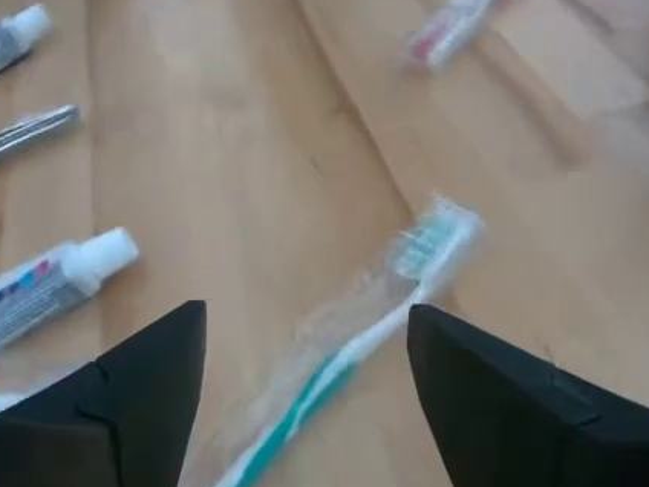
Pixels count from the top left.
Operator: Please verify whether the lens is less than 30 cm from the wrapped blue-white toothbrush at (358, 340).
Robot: yes
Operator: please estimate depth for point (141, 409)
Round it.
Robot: 7 cm
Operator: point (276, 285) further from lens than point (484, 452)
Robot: yes
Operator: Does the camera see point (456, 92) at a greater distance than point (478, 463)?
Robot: yes
